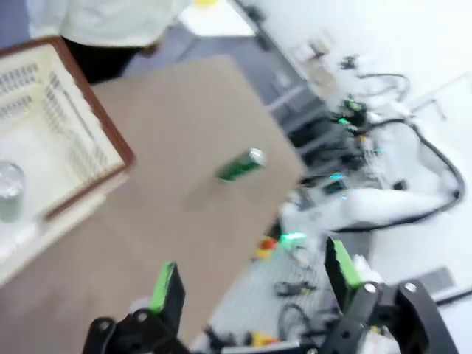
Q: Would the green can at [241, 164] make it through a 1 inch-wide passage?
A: no
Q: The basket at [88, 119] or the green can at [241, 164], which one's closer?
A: the basket
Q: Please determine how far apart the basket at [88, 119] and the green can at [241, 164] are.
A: 41.4 centimetres
